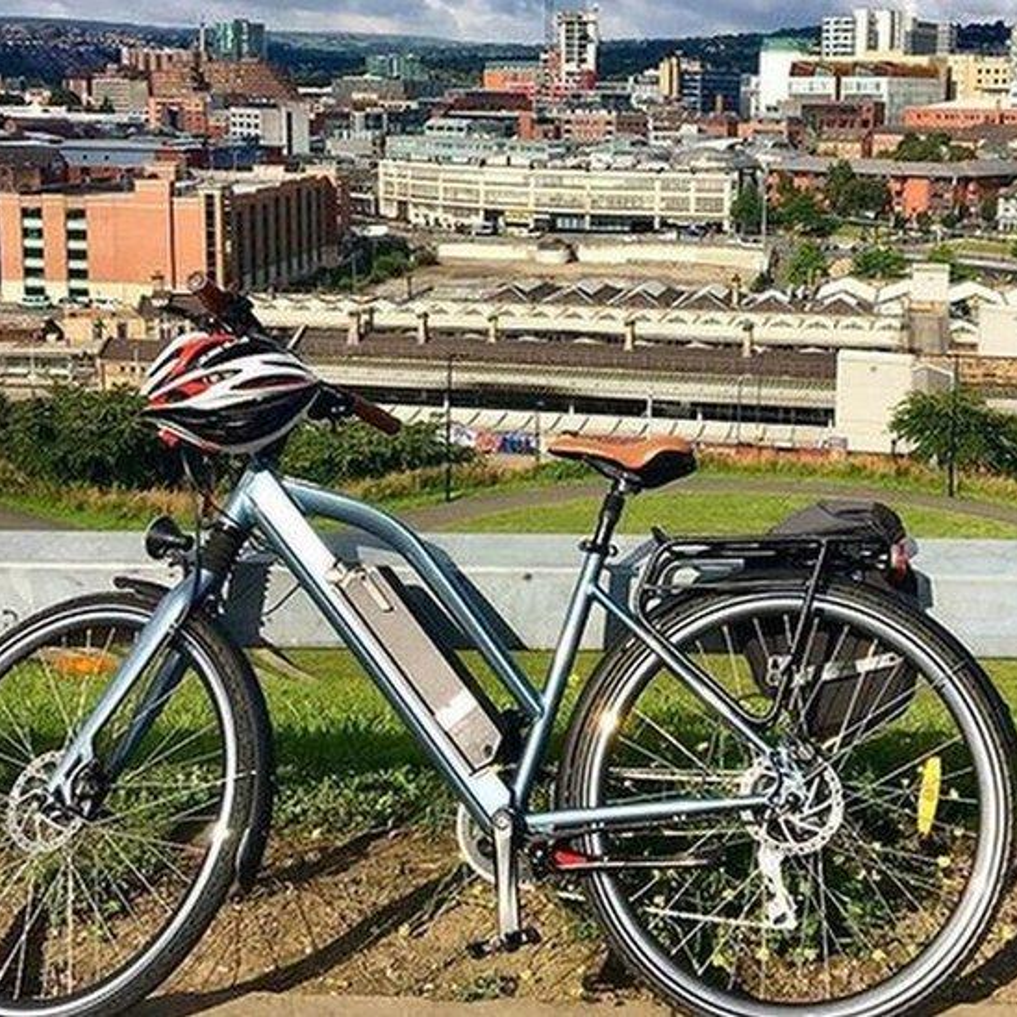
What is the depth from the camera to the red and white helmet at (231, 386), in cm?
191.5
